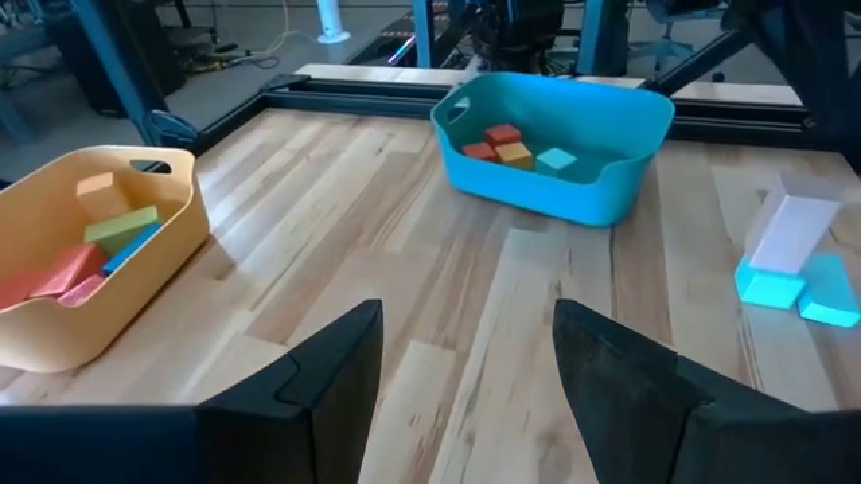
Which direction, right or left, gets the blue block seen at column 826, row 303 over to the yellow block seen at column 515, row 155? left
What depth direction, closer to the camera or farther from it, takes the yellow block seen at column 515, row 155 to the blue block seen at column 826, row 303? closer
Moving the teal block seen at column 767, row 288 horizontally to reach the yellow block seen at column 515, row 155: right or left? left
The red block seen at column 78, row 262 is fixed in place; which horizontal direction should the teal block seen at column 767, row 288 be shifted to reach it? left
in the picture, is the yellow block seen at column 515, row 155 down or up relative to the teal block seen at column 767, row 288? up
